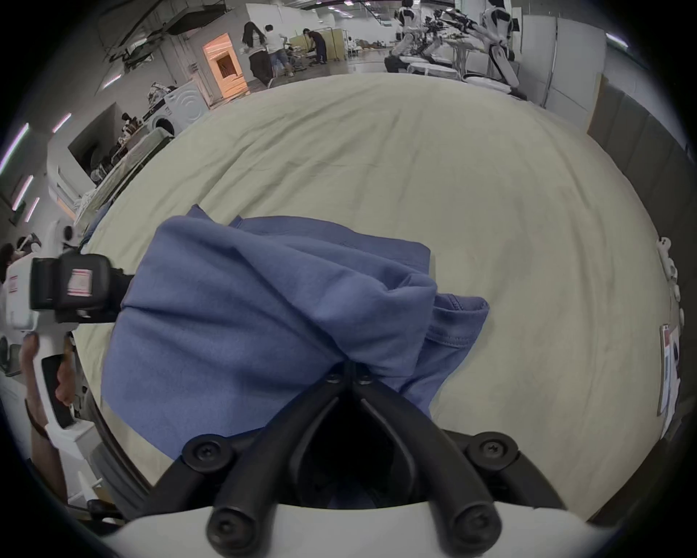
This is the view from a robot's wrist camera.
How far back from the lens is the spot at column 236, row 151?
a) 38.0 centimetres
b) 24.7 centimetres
b
